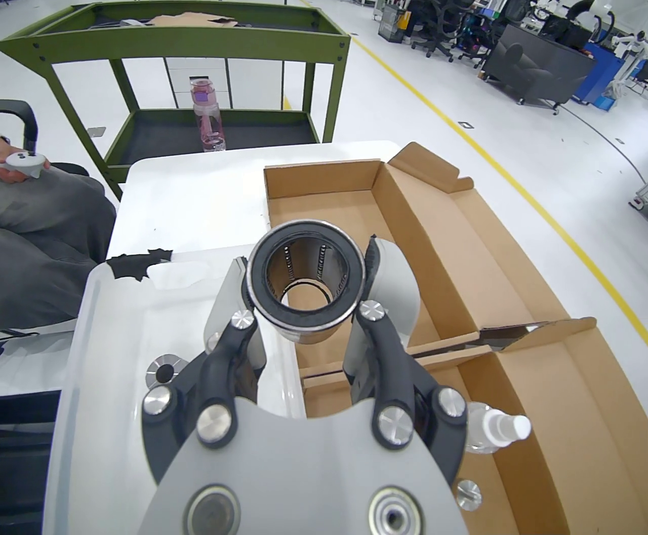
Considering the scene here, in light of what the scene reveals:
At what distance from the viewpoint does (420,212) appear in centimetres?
38.1

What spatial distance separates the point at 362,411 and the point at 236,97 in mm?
2141

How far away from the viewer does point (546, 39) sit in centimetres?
216.7

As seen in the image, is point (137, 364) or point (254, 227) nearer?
point (137, 364)

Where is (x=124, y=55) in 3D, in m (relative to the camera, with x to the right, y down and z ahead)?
(-0.394, -0.413, 0.457)

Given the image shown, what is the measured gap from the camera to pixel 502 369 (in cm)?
24.6

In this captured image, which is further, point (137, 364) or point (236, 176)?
point (236, 176)

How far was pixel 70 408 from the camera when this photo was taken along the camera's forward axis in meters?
0.18

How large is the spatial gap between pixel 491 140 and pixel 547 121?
4.156 ft

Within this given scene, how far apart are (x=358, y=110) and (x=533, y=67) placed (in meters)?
2.17

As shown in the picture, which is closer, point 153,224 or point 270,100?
point 153,224

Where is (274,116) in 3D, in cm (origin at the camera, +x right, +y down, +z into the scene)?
(-16.5, -54.4, 92.9)

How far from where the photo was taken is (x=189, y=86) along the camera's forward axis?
5.178 ft

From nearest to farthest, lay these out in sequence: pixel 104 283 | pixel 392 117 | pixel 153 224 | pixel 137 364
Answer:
pixel 104 283 < pixel 137 364 < pixel 153 224 < pixel 392 117

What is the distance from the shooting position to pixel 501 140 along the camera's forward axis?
1.98 meters

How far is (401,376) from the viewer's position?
6.8cm

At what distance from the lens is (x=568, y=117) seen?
2.64 metres

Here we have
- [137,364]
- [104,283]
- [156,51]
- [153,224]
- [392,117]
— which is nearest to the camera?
[104,283]

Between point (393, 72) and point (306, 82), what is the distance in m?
2.37

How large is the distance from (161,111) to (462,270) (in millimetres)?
1087

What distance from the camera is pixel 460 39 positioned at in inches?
137.96

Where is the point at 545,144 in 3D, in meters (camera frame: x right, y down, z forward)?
(2.144, -1.054, 2.089)

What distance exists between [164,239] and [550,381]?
1.888 feet
